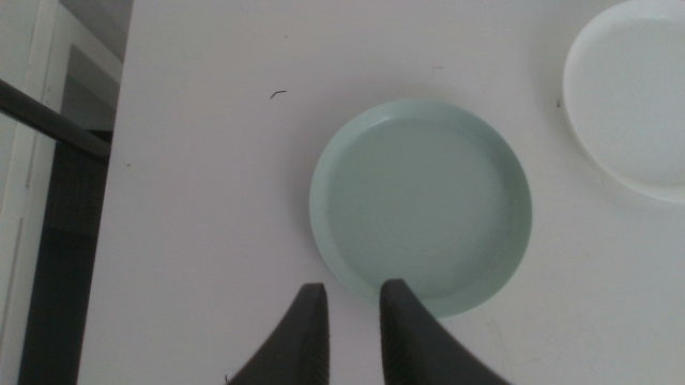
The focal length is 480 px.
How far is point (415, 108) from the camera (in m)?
0.431
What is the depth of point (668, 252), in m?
0.413
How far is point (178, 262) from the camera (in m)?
0.418
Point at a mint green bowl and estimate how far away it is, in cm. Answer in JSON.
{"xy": [420, 194], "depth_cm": 42.4}
